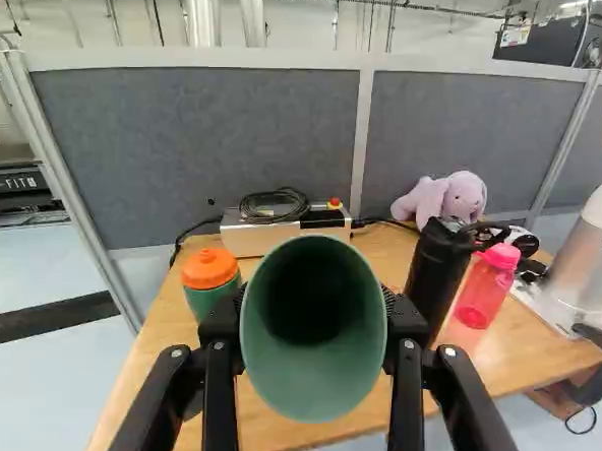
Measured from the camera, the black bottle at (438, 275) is 325 millimetres away.
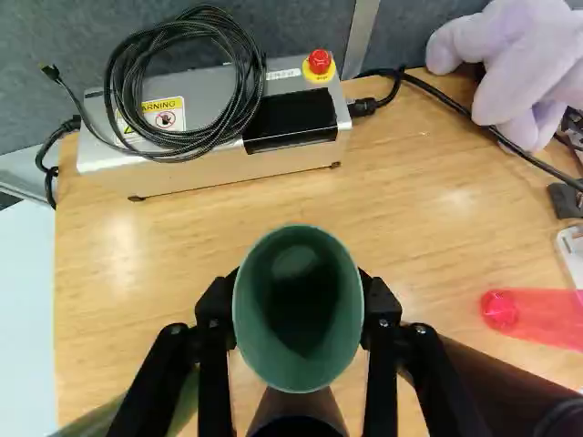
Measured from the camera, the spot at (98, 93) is 287 millimetres away.
